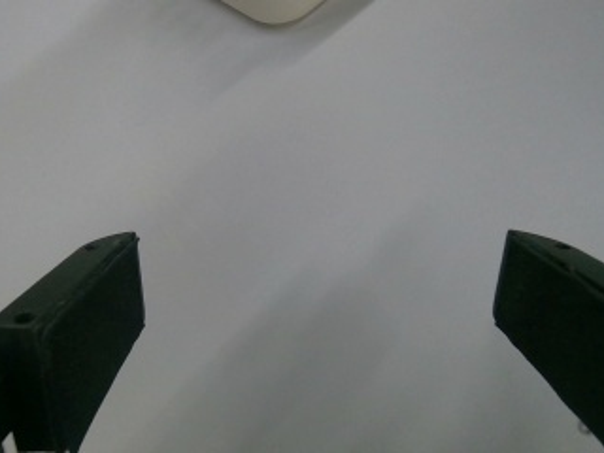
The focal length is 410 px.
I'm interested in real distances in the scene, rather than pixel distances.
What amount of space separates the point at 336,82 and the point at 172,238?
10.2 cm

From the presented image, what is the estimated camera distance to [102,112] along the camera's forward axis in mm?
199

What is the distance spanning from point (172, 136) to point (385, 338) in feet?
0.420

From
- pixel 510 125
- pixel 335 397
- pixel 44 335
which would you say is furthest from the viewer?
pixel 510 125

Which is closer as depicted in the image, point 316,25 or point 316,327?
point 316,327

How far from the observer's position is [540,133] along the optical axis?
165 millimetres

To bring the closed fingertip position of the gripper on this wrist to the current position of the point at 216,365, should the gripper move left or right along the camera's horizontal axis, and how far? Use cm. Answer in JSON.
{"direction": "left", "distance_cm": 3.1}

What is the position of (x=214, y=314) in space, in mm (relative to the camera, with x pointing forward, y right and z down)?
(146, -32, 32)

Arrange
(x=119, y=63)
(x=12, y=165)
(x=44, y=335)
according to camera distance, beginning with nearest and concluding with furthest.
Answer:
(x=44, y=335) < (x=12, y=165) < (x=119, y=63)

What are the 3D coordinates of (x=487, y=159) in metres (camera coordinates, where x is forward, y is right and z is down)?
(0.163, 0.071, -0.026)

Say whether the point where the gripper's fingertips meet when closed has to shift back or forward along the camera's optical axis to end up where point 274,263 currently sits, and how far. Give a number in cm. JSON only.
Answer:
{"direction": "forward", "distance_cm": 3.8}

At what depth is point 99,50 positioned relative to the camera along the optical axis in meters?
0.223

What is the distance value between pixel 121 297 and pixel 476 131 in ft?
0.483

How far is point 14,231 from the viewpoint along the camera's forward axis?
17.2 centimetres

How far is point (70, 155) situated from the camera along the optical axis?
0.189m

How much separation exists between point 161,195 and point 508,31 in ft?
0.567

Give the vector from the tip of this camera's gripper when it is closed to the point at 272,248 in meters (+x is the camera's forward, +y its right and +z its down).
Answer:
(0.041, -0.013, 0.001)

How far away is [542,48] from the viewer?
185 millimetres

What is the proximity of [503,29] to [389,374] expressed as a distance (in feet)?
0.536

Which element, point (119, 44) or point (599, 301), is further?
point (119, 44)

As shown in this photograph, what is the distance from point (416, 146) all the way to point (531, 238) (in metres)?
0.086

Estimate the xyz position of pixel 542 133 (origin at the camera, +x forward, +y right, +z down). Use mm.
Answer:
(165, 93, -36)

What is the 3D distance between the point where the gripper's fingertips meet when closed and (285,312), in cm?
3.8

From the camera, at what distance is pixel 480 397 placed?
12.5 cm

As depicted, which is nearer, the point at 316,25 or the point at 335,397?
the point at 335,397

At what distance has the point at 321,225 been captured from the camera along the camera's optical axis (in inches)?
6.19

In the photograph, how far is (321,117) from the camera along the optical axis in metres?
0.181
